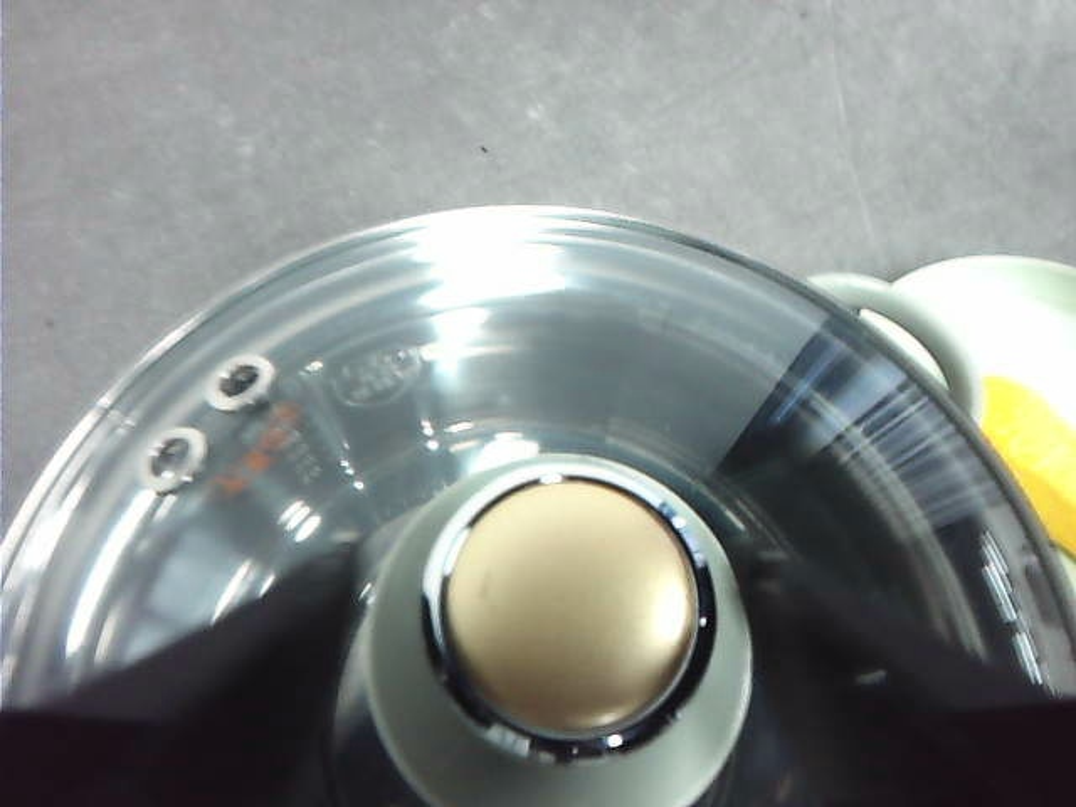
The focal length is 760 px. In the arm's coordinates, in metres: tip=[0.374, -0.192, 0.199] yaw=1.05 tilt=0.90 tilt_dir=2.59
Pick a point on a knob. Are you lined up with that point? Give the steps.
Knob: at (572, 614)
Going straight down, the gripper lands at: (550, 558)
Error right in the image ≈ 0.002 m
Error up in the image ≈ -0.023 m
Image right, in the arm's axes = (cos(yaw), sin(yaw)) = (cos(1.05), sin(1.05)) = (0.498, 0.867)
Image up, in the arm's axes = (-sin(yaw), cos(yaw)) = (-0.867, 0.498)
Move = error right * image right + error up * image up = 0.002 * (0.498, 0.867) + (-0.023) * (-0.867, 0.498) = (0.021, -0.010) m
Target = tip + move = (0.374, -0.192) + (0.021, -0.010) = (0.395, -0.202) m
Distance to move = sqrt(0.021^2 + (-0.010)^2) = 0.023 m
Lined up (within 0.02 m)? 0.023 >= 0.02, so no
